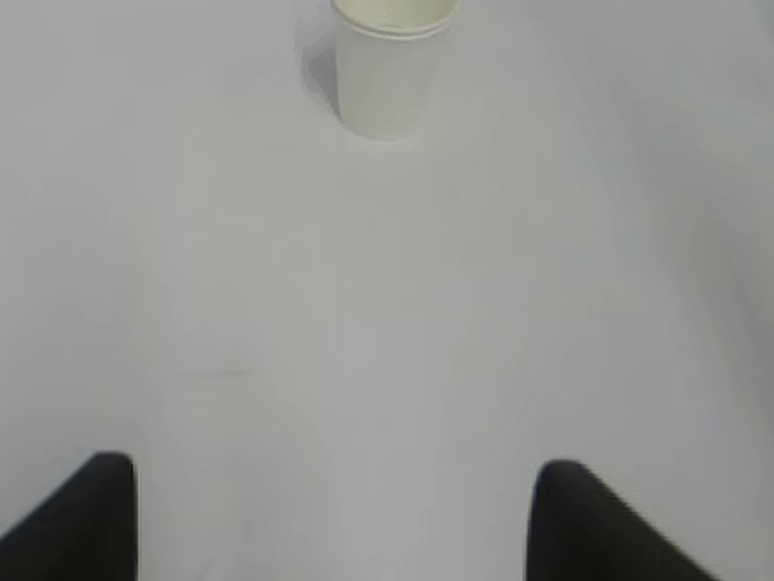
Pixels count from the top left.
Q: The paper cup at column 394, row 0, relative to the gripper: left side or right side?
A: right
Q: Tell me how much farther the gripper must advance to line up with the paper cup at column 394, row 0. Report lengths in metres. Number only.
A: 0.417
